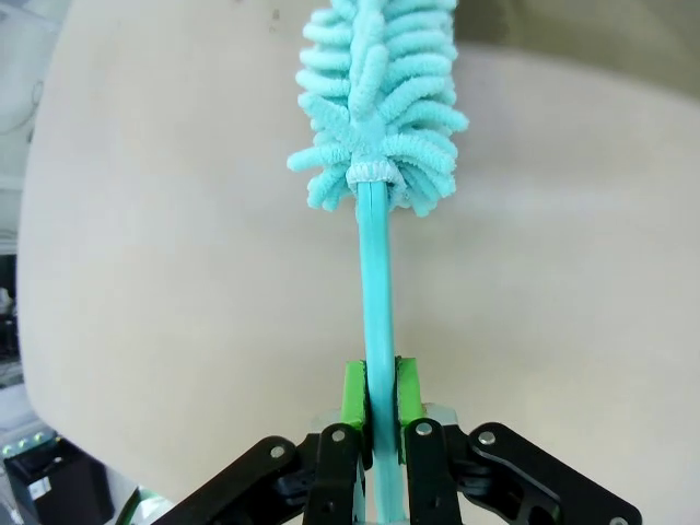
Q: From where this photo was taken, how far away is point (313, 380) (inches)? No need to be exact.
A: It's 10 inches away.
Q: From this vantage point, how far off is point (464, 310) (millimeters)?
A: Its depth is about 236 millimeters.
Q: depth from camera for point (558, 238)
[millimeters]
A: It's 219 millimeters away.
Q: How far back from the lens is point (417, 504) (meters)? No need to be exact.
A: That's 0.08 meters.
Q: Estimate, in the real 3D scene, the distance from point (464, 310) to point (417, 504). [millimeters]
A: ~168 millimeters
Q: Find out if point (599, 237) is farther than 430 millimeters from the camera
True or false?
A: False.
